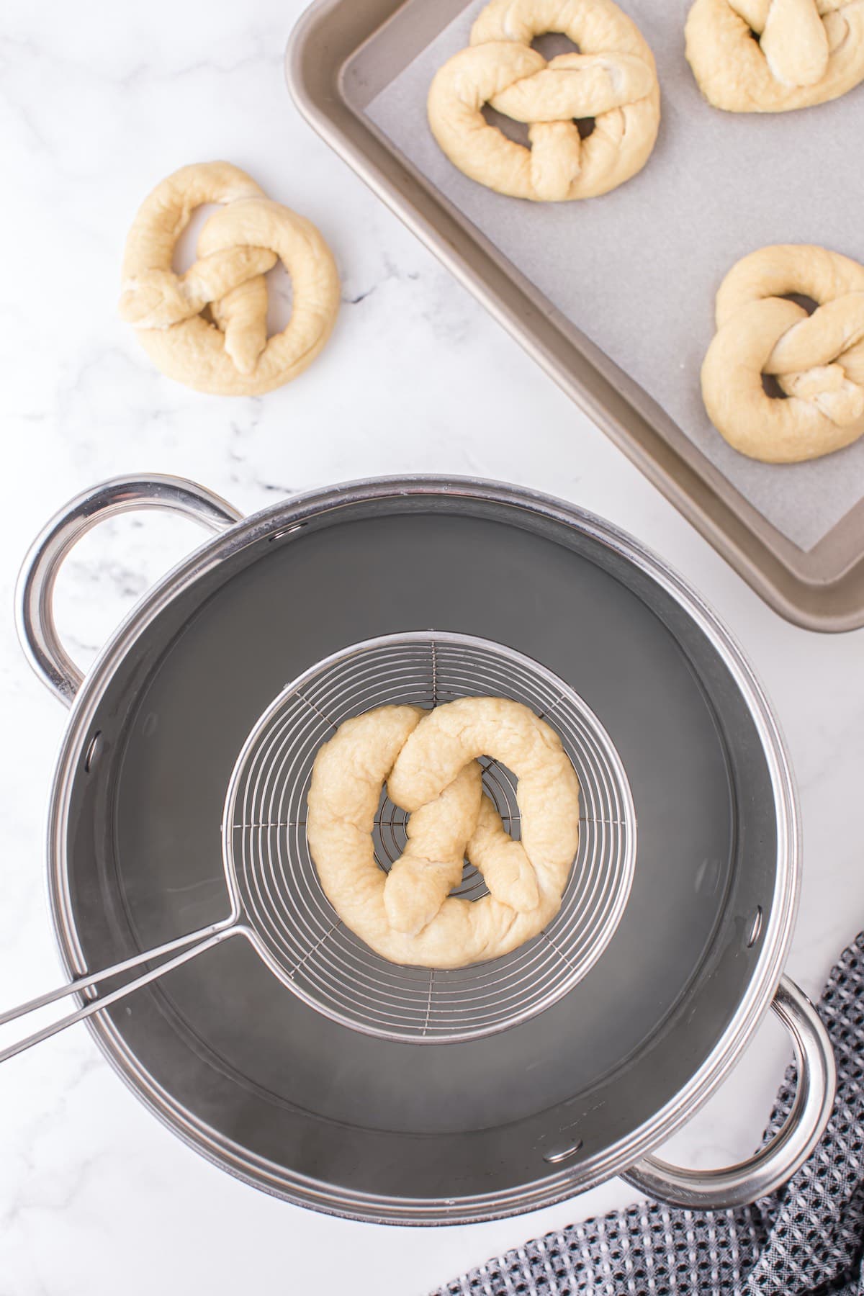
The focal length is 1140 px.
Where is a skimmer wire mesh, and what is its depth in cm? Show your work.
Position in the image: (297, 884)
Edge pixels: (262, 717), (580, 978)
Apparent size = √((580 - 262)² + (978 - 717)²) = 411 px
Physical size ≈ 17.9 cm
Depth = focal length · physical size / apparent size = 1140 · 17.9 / 411 = 49.6 cm
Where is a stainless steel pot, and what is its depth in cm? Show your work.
Position in the image: (324, 1067)
Edge pixels: (52, 523), (790, 1171)
Apparent size = √((790 - 52)² + (1171 - 523)²) = 982 px
Physical size ≈ 40.8 cm
Depth = focal length · physical size / apparent size = 1140 · 40.8 / 982 = 47.4 cm
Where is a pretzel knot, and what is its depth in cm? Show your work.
Position in the image: (443, 829)
Edge pixels: (324, 889), (570, 765)
Apparent size = √((570 - 324)² + (889 - 765)²) = 275 px
Physical size ≈ 11.2 cm
Depth = focal length · physical size / apparent size = 1140 · 11.2 / 275 = 46.4 cm
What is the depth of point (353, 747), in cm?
46.1
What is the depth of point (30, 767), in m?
0.553
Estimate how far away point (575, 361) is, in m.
0.523
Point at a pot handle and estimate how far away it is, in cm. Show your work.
Position in the image: (777, 1146)
Edge pixels: (695, 1205), (829, 1040)
Apparent size = √((829 - 695)² + (1205 - 1040)²) = 213 px
Physical size ≈ 8.1 cm
Depth = focal length · physical size / apparent size = 1140 · 8.1 / 213 = 43.4 cm
